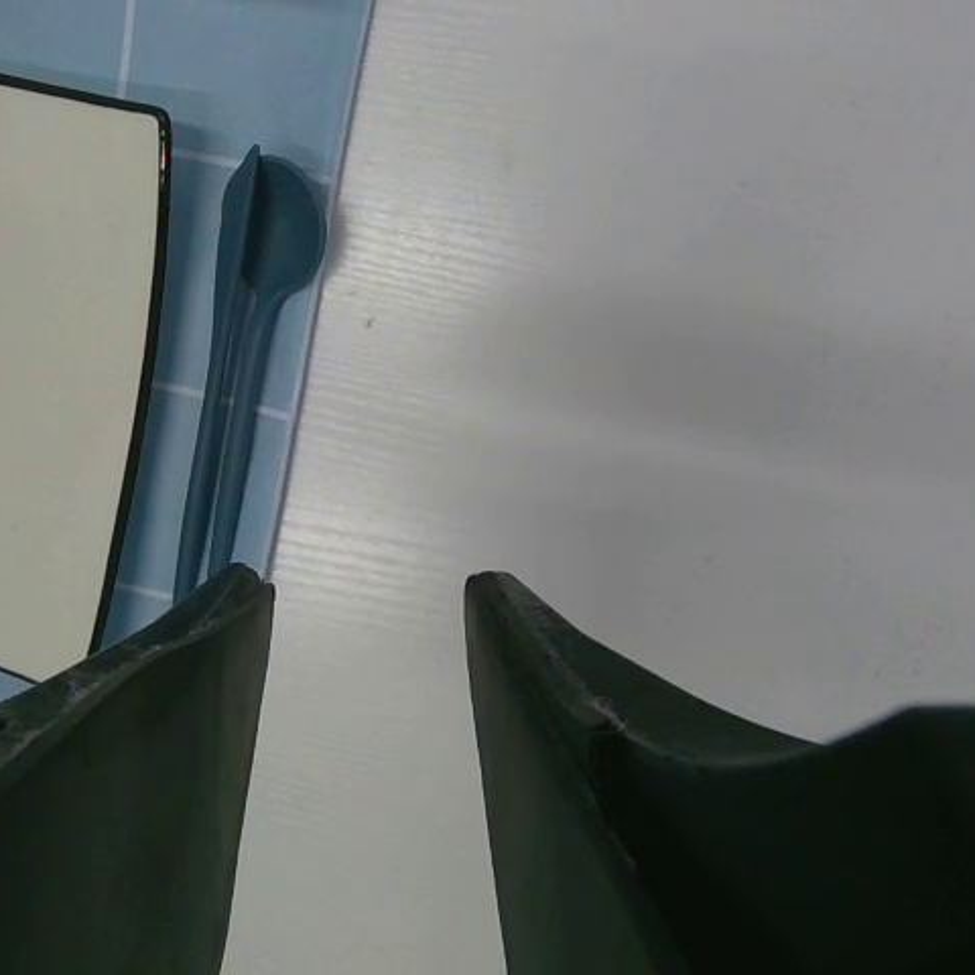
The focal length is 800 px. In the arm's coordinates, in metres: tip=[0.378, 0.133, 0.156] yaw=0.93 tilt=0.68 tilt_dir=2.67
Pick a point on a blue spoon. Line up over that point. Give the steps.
Blue spoon: pixel (287, 232)
Where the gripper would land: (426, 454)
Offset right in the picture ≈ -0.046 m
Offset up in the picture ≈ 0.075 m
Picture right, in the arm's axes = (cos(yaw), sin(yaw)) = (cos(0.93), sin(0.93)) = (0.598, 0.802)
Picture up, in the arm's axes = (-sin(yaw), cos(yaw)) = (-0.802, 0.598)
Move = offset right × picture right + offset up × picture up = -0.046 × (0.598, 0.802) + 0.075 × (-0.802, 0.598) = (-0.088, 0.008) m
New position = tip + move = (0.378, 0.133) + (-0.088, 0.008) = (0.290, 0.141) m
Length of the move = √((-0.088)² + 0.008²) = 0.088 m
Lined up before the move (within 0.02 m)? 0.088 ≥ 0.02, so no
